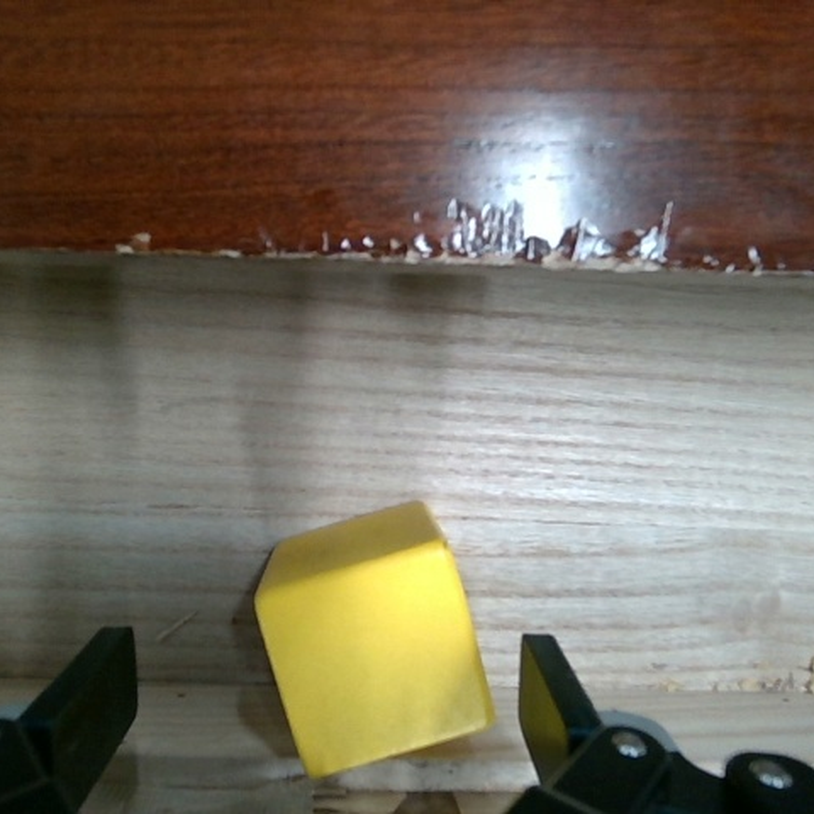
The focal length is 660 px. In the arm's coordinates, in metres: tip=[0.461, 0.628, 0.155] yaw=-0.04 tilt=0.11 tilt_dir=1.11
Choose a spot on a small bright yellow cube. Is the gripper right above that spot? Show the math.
Small bright yellow cube: at (363, 614)
Going straight down, the gripper lands at: (334, 648)
Gap right in the image ≈ 0.007 m
Gap up in the image ≈ 0.011 m
Image right, in the arm's axes = (cos(yaw), sin(yaw)) = (cos(-0.04), sin(-0.04)) = (0.999, -0.040)
Image up, in the arm's axes = (-sin(yaw), cos(yaw)) = (0.040, 0.999)
Move = gap right · image right + gap up · image up = 0.007 · (0.999, -0.040) + 0.011 · (0.040, 0.999) = (0.007, 0.011) m
New position = tip + move = (0.461, 0.628) + (0.007, 0.011) = (0.468, 0.639) m
Distance to move = √(0.007² + 0.011²) = 0.013 m
Lined up (within 0.02 m)? 0.013 < 0.02, so yes
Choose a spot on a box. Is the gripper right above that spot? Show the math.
Box: at (662, 465)
Going straight down, the gripper lands at: (334, 648)
Gap right in the image ≈ 0.106 m
Gap up in the image ≈ 0.039 m
Image right, in the arm's axes = (cos(yaw), sin(yaw)) = (cos(-0.04), sin(-0.04)) = (0.999, -0.040)
Image up, in the arm's axes = (-sin(yaw), cos(yaw)) = (0.040, 0.999)
Move = gap right · image right + gap up · image up = 0.106 · (0.999, -0.040) + 0.039 · (0.040, 0.999) = (0.107, 0.035) m
New position = tip + move = (0.461, 0.628) + (0.107, 0.035) = (0.568, 0.663) m
Distance to move = √(0.107² + 0.035²) = 0.113 m
Lined up (within 0.02 m)? 0.113 ≥ 0.02, so no
